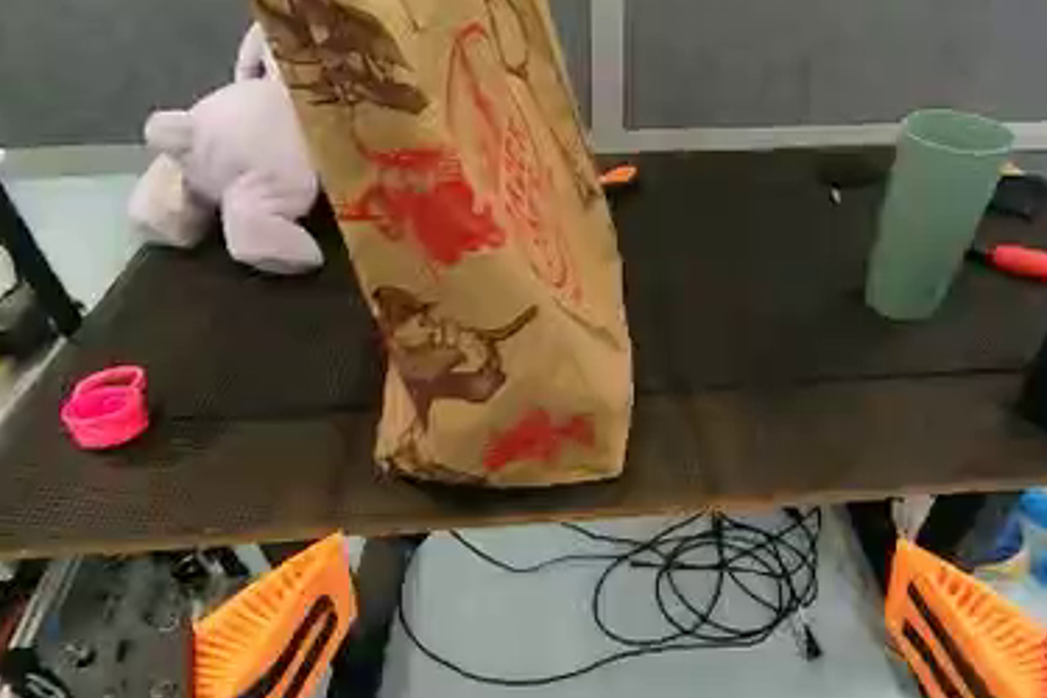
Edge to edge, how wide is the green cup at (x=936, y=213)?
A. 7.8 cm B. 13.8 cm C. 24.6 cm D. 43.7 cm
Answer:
A.
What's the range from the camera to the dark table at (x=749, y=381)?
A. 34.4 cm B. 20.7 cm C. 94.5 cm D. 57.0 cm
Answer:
D.
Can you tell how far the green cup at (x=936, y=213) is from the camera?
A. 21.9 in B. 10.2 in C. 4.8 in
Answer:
A.
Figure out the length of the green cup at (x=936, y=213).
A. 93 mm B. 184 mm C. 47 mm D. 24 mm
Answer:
B.
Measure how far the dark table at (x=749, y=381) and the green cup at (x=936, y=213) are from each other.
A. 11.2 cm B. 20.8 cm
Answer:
B.
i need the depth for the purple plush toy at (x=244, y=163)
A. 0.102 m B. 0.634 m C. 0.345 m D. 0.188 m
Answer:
B.
